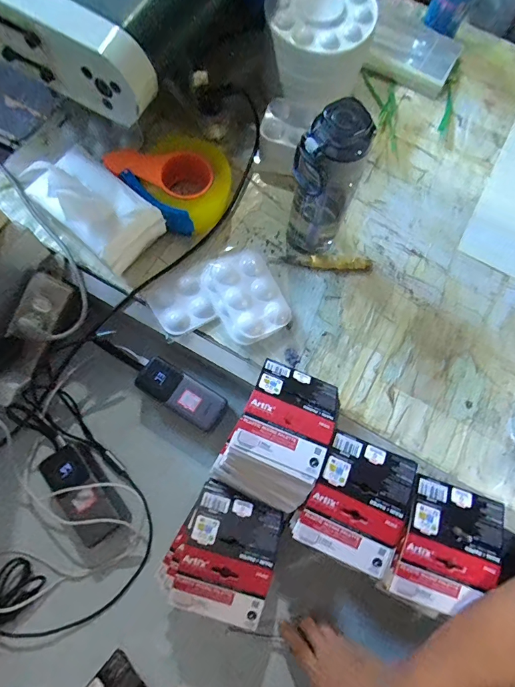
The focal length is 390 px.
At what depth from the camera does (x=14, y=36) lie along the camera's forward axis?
415mm

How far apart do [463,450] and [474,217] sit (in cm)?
36.7

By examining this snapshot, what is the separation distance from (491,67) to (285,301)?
24.28 inches

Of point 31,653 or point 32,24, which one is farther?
point 31,653

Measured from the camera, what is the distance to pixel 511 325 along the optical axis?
577 millimetres

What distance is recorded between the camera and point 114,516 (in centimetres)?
50.2

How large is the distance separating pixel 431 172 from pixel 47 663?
2.959 feet

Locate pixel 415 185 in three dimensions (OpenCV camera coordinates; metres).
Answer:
(0.263, -0.263, 0.646)

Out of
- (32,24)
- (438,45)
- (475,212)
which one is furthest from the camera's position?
(438,45)

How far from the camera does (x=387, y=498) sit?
423mm

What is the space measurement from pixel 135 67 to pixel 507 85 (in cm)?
69.0

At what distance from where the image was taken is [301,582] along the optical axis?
0.530 meters

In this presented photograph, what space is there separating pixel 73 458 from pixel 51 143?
1.629ft

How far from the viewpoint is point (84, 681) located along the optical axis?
1.581 feet

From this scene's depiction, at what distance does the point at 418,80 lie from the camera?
0.699m

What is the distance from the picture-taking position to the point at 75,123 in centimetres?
62.3

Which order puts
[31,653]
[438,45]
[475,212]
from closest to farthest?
[31,653] → [475,212] → [438,45]

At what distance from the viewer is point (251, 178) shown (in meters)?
0.633

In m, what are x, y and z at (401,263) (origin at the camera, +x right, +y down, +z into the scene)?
(0.222, -0.123, 0.599)

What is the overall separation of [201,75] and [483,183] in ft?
1.611

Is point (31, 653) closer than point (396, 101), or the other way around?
point (31, 653)

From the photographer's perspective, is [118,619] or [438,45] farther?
[438,45]

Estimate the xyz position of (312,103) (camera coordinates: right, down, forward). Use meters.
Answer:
(0.090, -0.391, 0.631)
